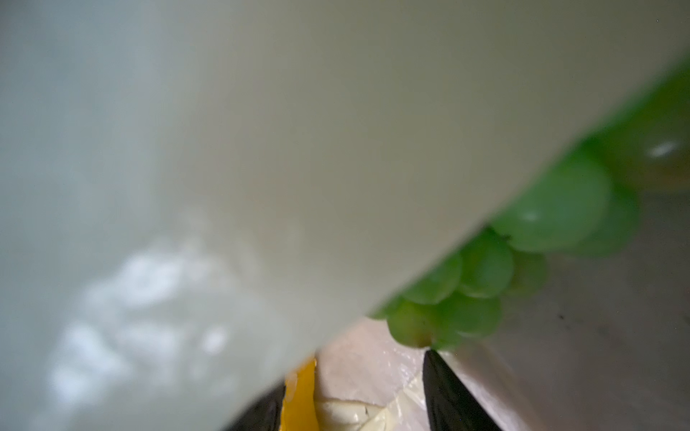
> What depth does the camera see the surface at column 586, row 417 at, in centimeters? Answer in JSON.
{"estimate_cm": 7.5}
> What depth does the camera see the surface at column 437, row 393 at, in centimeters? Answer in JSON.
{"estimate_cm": 7.7}
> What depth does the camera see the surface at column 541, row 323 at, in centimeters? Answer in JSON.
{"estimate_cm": 9.2}
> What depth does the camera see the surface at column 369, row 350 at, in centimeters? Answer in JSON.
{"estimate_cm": 12.7}
